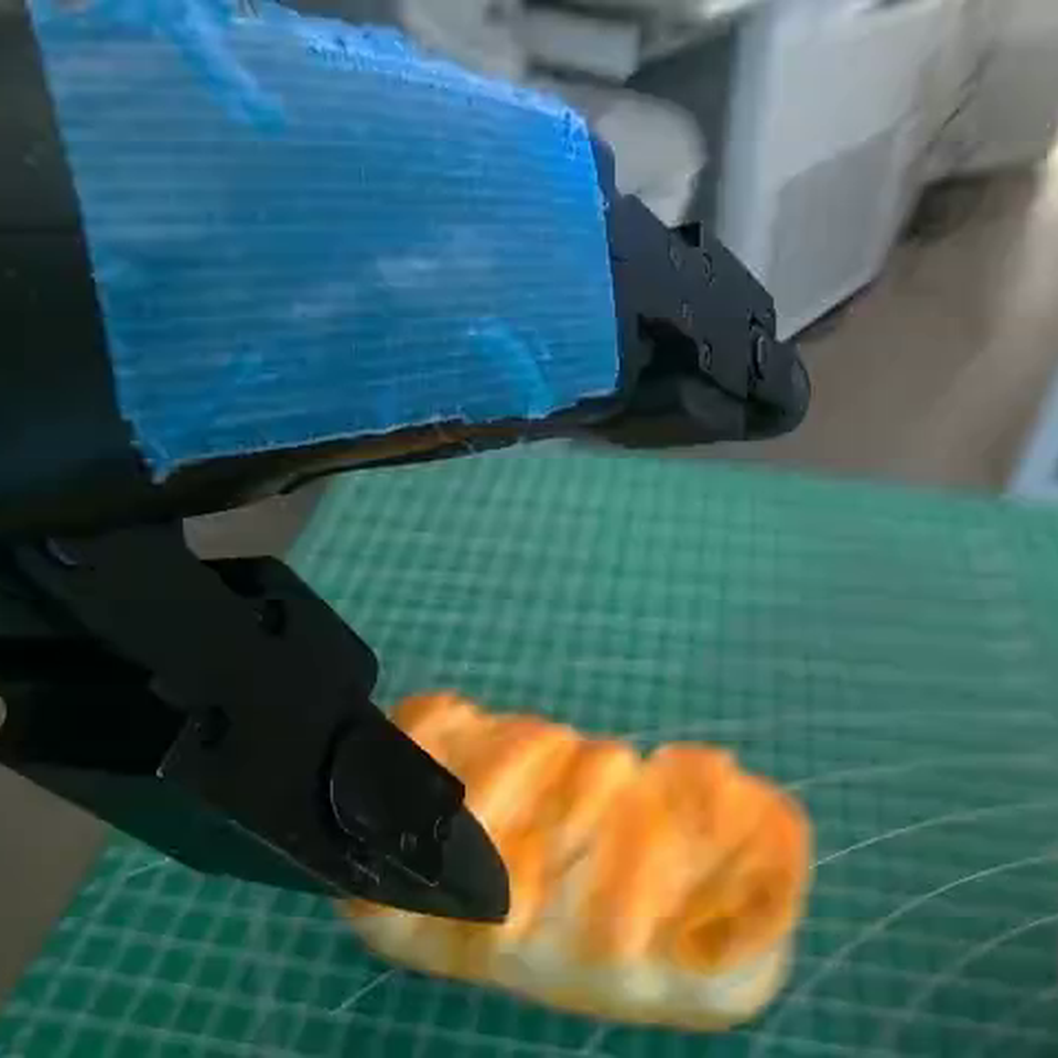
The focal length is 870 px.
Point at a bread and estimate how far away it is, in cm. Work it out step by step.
Pixel: (660, 869)
Opposite edges: (552, 1004), (607, 741)
Size in pixels = sqrt((607 - 552)**2 + (1004 - 741)**2) = 269 px
Actual size ~ 6.2 cm
Depth = focal length * actual size / size in pixels = 870 * 6.2 / 269 = 20.1 cm
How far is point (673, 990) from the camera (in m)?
0.195
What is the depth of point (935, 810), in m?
0.264
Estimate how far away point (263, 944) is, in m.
0.225
